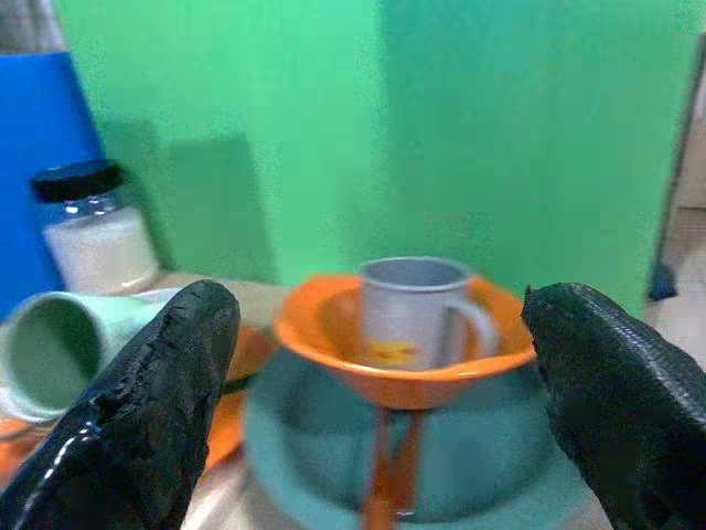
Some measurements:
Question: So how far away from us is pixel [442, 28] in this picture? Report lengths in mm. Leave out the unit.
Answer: 326

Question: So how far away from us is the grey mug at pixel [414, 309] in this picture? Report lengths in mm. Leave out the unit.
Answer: 270

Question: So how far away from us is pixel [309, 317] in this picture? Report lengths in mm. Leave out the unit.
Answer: 333

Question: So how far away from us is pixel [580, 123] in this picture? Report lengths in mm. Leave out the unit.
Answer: 314

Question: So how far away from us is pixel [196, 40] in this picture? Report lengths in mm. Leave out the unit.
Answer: 423

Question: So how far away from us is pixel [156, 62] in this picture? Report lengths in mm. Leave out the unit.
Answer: 456

